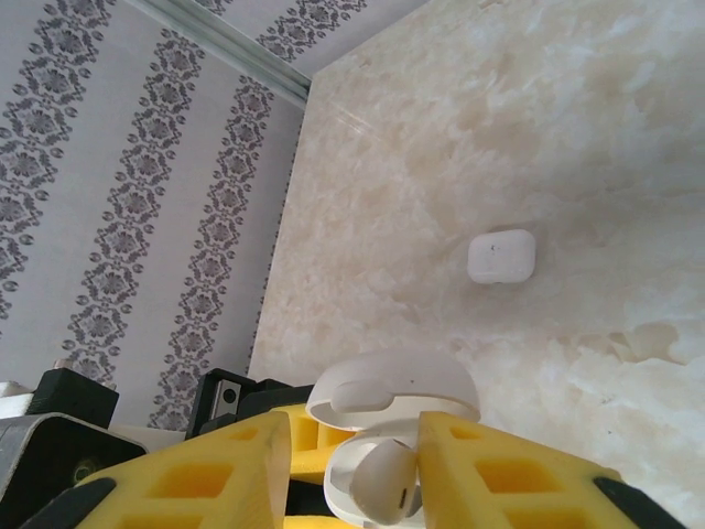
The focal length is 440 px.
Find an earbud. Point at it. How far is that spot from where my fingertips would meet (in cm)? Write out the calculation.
Where the fingertips would meet: pixel (355, 432), depth ~ 9.3 cm
Earbud: pixel (382, 485), depth ~ 9.4 cm
Forward = object depth - fingertip depth = 9.4 - 9.3 = 0.1 cm
Right of the fingertips ~ 0.6 cm
Down from the fingertips ~ 1.2 cm
Distance = sqrt(forward**2 + right**2 + down**2) = sqrt(0.1**2 + 0.6**2 + 1.2**2) = 1.3 cm
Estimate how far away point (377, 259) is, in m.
0.504
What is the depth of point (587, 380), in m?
0.303
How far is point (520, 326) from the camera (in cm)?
35.2
